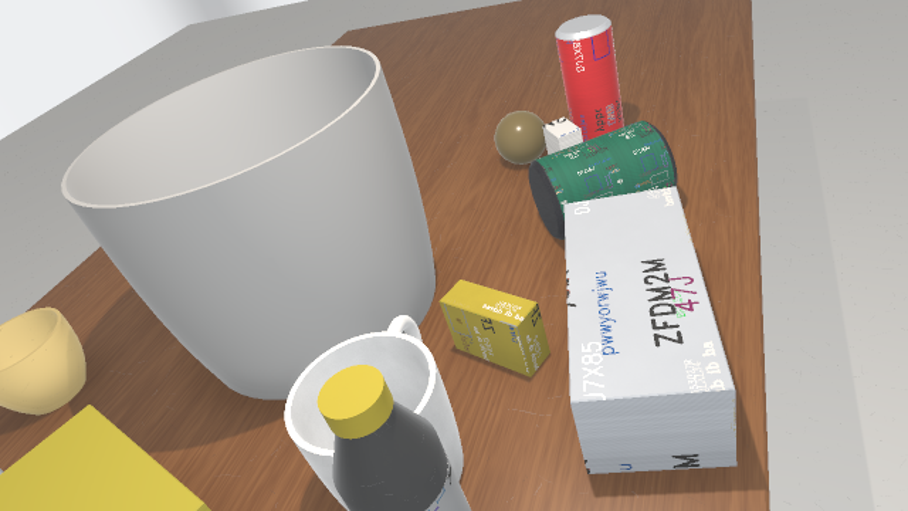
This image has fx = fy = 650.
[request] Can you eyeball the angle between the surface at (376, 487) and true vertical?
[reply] 23 degrees
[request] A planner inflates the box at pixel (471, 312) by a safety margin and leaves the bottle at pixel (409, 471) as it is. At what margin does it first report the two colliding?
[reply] 4.7 in
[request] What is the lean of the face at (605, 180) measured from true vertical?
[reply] 31 degrees
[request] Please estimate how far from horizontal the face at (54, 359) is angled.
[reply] 85 degrees
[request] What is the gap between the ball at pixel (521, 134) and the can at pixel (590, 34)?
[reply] 1.0 in
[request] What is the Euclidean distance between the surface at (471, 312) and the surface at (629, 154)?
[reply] 7.8 in
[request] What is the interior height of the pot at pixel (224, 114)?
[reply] 7.4 in
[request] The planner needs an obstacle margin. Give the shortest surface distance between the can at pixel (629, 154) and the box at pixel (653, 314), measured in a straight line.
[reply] 0.9 in
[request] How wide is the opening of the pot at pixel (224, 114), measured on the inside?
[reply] 9.3 in
